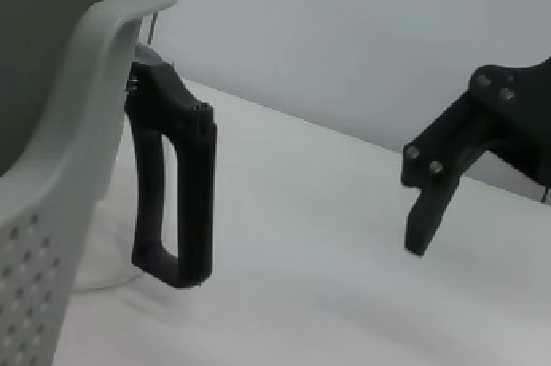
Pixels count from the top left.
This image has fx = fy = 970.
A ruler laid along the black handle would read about 11 centimetres.
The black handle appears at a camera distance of 46 centimetres.
